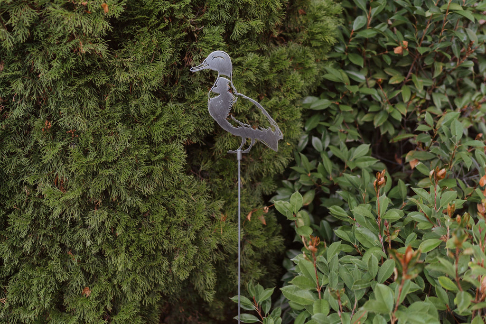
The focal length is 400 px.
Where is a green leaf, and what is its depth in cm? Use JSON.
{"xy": [298, 295], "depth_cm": 81.1}
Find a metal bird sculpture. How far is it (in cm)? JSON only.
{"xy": [227, 102], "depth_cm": 86.4}
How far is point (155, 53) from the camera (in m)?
0.878
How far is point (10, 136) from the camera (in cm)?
86.4
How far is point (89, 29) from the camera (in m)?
0.782
